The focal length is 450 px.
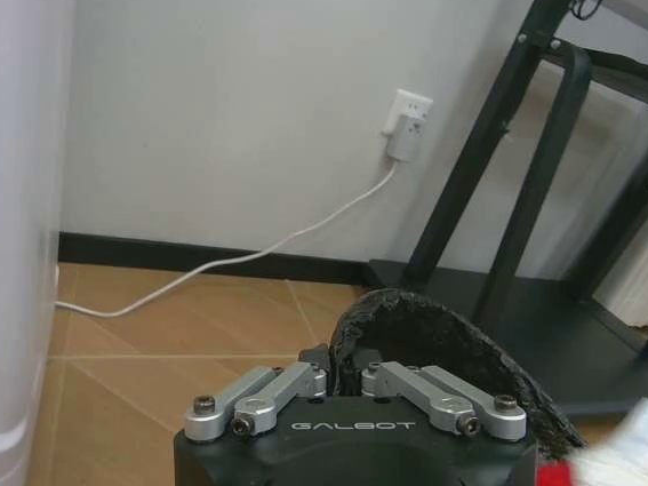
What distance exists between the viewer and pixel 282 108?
77.8cm

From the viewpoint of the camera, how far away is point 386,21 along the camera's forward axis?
2.498 feet

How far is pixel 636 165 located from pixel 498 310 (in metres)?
0.733

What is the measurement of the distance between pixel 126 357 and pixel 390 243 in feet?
1.970

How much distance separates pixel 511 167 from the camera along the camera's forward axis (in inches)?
40.76

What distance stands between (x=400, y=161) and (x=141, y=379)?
618 millimetres

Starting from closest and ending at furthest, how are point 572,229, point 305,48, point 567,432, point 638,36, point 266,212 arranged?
point 567,432 → point 305,48 → point 266,212 → point 638,36 → point 572,229

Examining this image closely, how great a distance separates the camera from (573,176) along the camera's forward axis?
3.673ft

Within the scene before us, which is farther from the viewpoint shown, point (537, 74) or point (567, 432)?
point (537, 74)

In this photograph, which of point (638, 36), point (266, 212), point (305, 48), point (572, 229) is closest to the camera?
point (305, 48)

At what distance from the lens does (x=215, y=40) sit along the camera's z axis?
2.256 ft

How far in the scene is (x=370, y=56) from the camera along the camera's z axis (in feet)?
2.571

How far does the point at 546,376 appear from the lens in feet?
2.640

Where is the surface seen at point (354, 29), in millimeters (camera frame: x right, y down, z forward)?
(51, -352, 750)

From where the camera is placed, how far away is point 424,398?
15.3cm

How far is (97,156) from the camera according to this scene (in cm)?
71.5

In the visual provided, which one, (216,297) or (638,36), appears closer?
(216,297)

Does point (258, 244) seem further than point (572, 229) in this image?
No

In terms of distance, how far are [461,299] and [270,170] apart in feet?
1.580

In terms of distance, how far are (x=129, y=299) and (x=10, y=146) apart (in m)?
0.542

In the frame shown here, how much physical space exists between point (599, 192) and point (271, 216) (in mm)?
879

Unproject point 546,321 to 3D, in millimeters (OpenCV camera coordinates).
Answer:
(495, 176, 1001)

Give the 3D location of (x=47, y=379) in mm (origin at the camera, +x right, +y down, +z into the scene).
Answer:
(-357, 175, 566)
